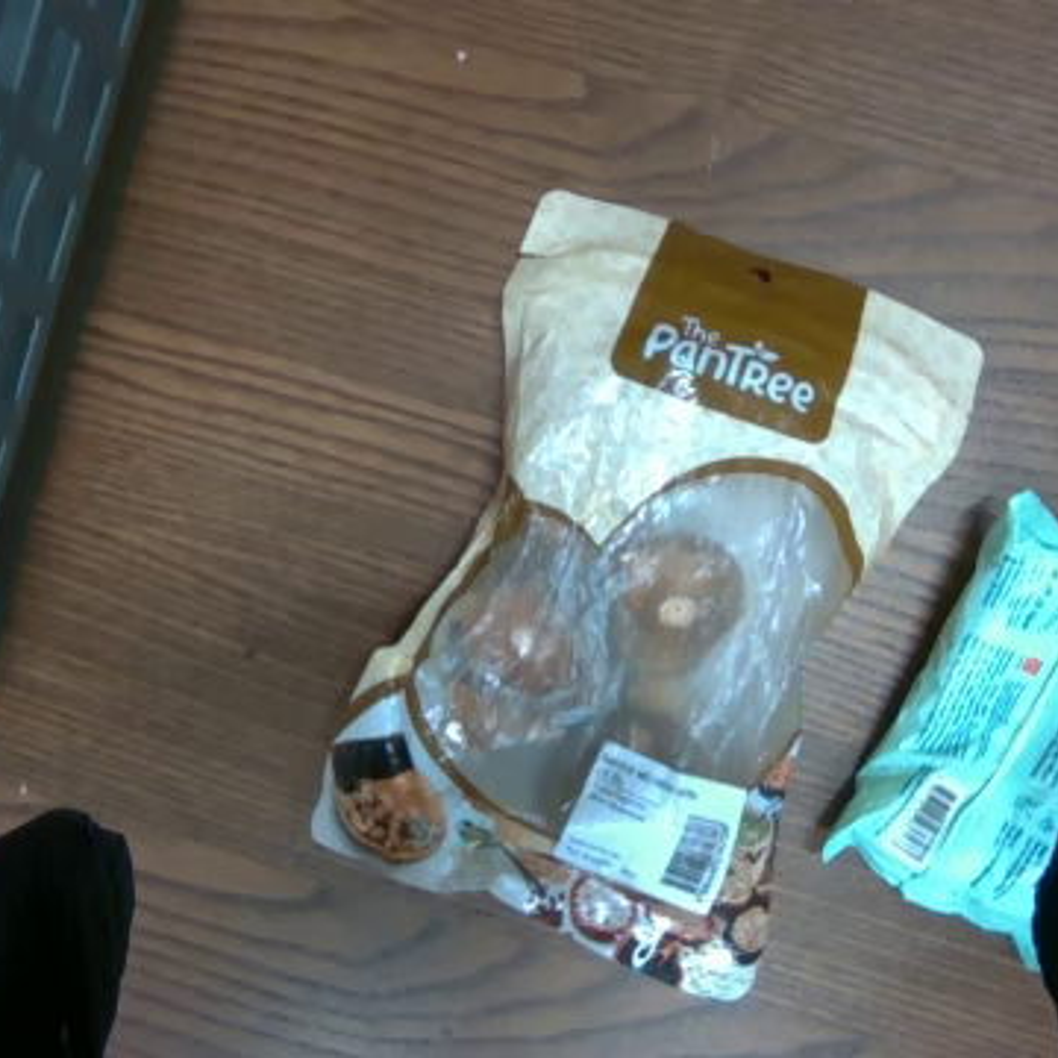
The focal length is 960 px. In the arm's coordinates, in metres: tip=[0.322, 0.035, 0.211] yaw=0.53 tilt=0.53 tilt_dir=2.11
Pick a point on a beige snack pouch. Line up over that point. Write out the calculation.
Beige snack pouch: at (559, 768)
Spot straight below the gripper: (572, 694)
Error right in the image ≈ -0.003 m
Error up in the image ≈ -0.021 m
Image right, in the arm's axes = (cos(yaw), sin(yaw)) = (cos(0.53), sin(0.53)) = (0.863, 0.506)
Image up, in the arm's axes = (-sin(yaw), cos(yaw)) = (-0.506, 0.863)
Move = error right × image right + error up × image up = -0.003 × (0.863, 0.506) + (-0.021) × (-0.506, 0.863) = (0.008, -0.020) m
Goal = tip + move = (0.322, 0.035) + (0.008, -0.020) = (0.330, 0.015) m
Length of the move = √(0.008² + (-0.020)²) = 0.022 m
Lined up to begin with (within 0.02 m)? 0.022 ≥ 0.02, so no
